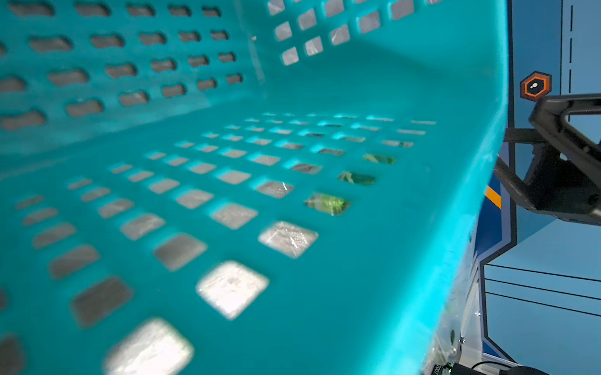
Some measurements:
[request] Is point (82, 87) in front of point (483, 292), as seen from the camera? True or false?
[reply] True.
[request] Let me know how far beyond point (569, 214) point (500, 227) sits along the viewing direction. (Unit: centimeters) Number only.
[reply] 33.8
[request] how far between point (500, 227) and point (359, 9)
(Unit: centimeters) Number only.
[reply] 59.8
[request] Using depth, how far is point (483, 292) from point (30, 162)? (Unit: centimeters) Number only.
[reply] 76.0
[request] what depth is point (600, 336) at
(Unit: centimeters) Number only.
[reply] 45.4
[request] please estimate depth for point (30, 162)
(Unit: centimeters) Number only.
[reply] 8.4
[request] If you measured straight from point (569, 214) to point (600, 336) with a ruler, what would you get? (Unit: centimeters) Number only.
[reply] 53.3
